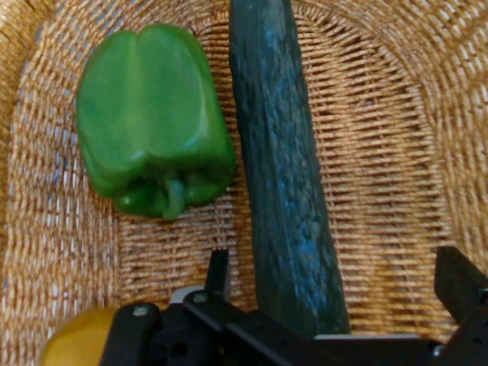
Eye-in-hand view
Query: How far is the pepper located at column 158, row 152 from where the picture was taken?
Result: 19.3 centimeters
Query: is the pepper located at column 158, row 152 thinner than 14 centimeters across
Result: Yes
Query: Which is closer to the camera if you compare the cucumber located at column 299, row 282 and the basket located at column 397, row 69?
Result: The cucumber
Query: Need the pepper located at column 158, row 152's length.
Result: 9.0 centimeters
